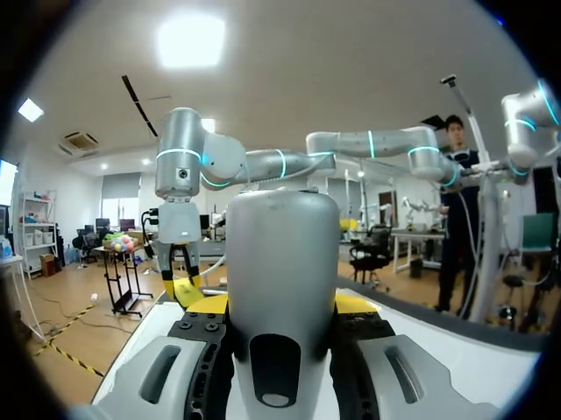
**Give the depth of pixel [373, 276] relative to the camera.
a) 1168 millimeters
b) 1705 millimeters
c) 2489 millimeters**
c) 2489 millimeters

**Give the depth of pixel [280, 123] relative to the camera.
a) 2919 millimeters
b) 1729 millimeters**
a) 2919 millimeters

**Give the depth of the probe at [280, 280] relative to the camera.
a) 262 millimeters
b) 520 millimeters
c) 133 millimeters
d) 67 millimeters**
d) 67 millimeters

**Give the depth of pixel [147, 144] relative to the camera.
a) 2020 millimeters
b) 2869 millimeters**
b) 2869 millimeters

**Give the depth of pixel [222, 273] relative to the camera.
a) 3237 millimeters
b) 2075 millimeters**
a) 3237 millimeters

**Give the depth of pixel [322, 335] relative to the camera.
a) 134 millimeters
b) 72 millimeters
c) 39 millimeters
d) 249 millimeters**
b) 72 millimeters

